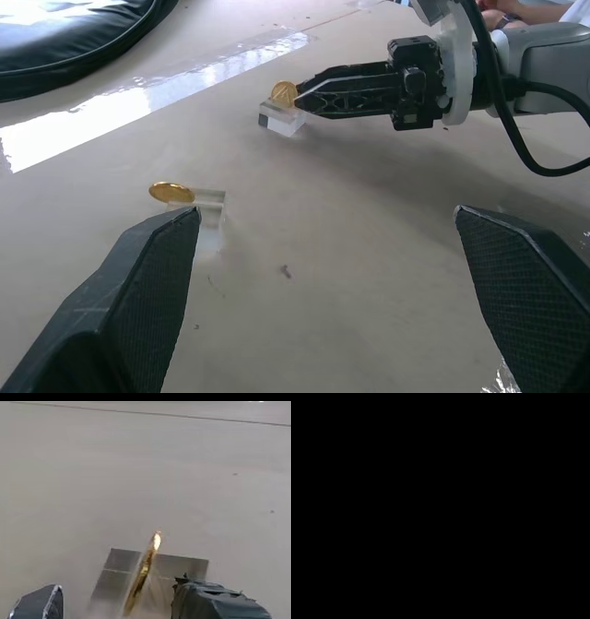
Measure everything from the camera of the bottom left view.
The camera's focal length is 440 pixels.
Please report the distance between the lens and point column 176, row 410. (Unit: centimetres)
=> The depth is 23.5 cm.
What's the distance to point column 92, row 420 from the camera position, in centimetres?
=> Around 23.5 cm.
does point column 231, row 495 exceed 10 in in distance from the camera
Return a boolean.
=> False
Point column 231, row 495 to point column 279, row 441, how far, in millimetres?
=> Around 45 mm.
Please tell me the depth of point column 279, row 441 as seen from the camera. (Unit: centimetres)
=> 20.4 cm from the camera.
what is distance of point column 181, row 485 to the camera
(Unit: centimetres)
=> Estimated at 18.3 cm.
